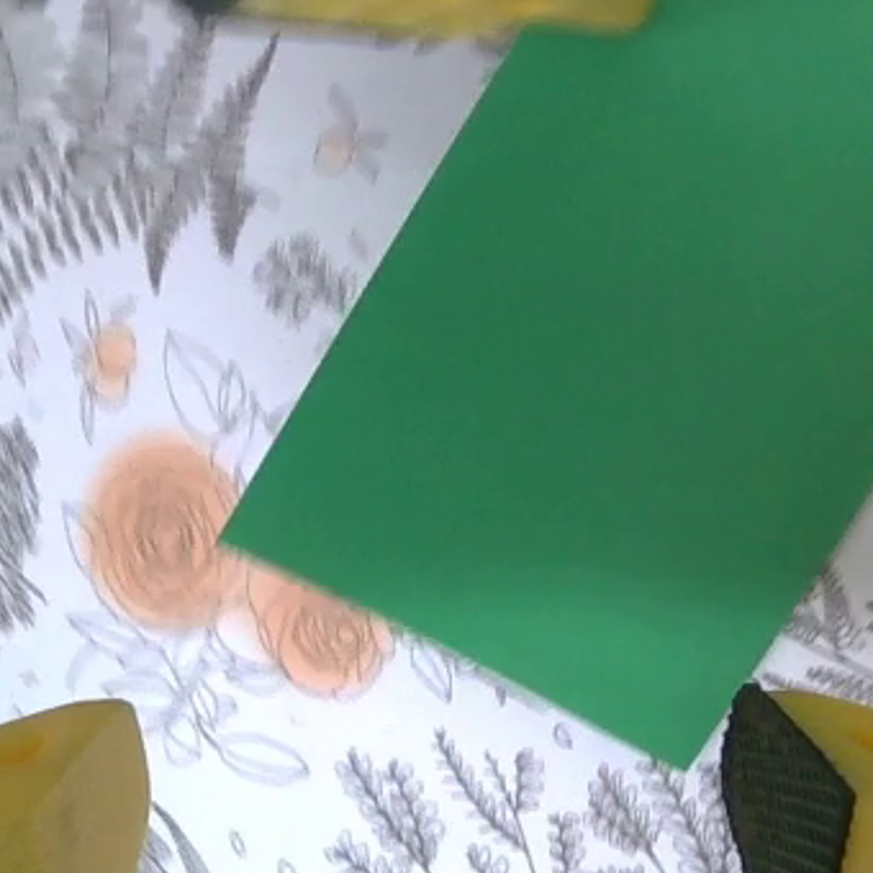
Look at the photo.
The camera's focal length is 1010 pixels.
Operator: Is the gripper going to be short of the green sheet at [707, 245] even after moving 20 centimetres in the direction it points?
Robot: nope
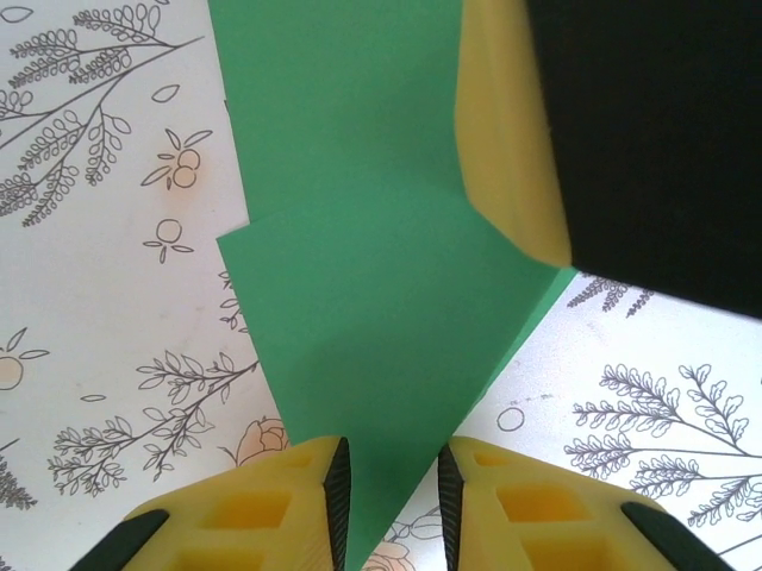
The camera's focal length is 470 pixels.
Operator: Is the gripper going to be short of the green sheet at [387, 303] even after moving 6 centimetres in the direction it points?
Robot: nope
